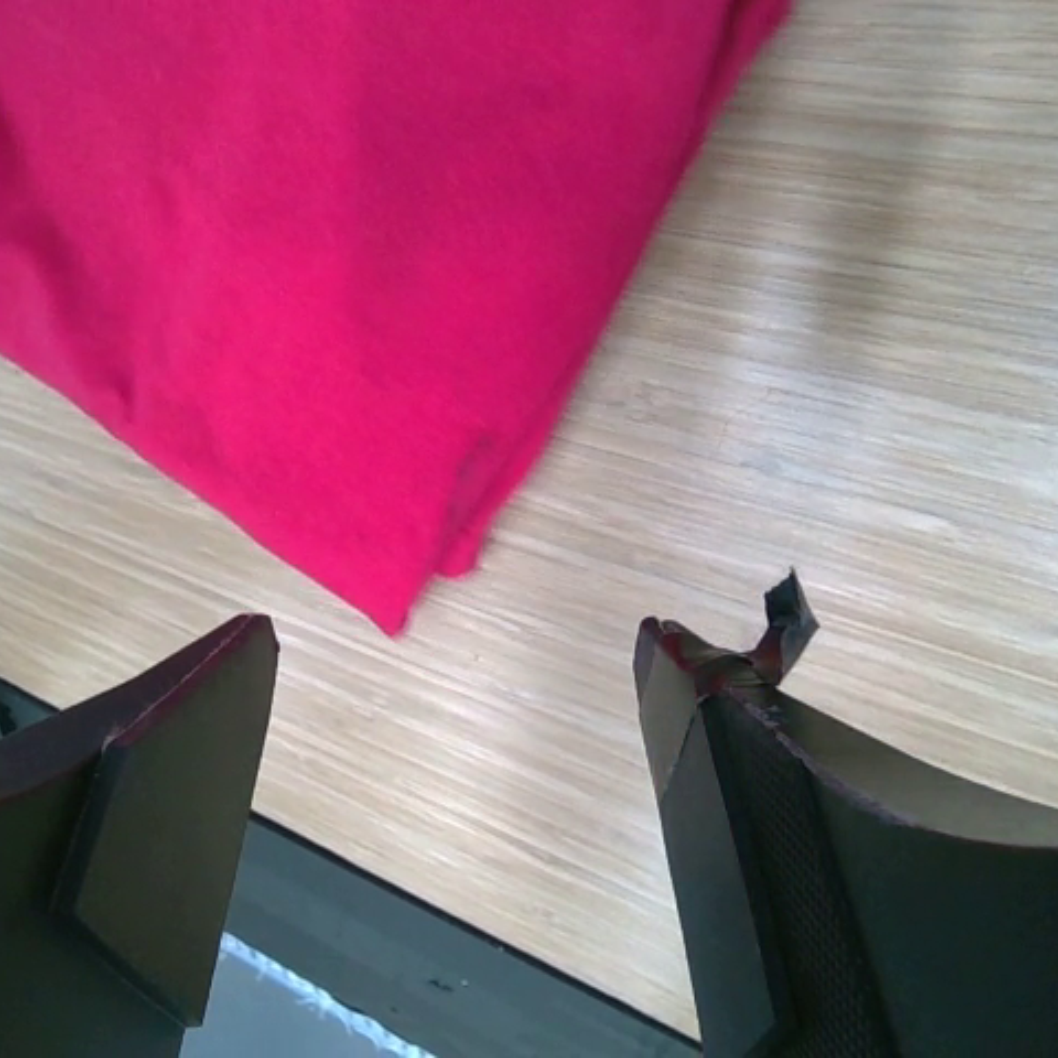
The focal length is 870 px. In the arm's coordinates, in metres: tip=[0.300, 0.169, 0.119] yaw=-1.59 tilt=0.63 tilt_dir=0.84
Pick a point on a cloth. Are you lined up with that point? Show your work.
Cloth: at (316, 243)
Going straight down, the gripper lands at: (648, 435)
Error right in the picture ≈ -0.085 m
Error up in the picture ≈ 0.046 m
Picture right, in the arm's axes = (cos(yaw), sin(yaw)) = (cos(-1.59), sin(-1.59)) = (-0.019, -1.000)
Picture up, in the arm's axes = (-sin(yaw), cos(yaw)) = (1.000, -0.019)
Move = error right · picture right + error up · picture up = -0.085 · (-0.019, -1.000) + 0.046 · (1.000, -0.019) = (0.048, 0.084) m
Target = tip + move = (0.300, 0.169) + (0.048, 0.084) = (0.348, 0.253) m
Distance to move = √(0.048² + 0.084²) = 0.097 m
Lined up (within 0.02 m)? 0.097 ≥ 0.02, so no
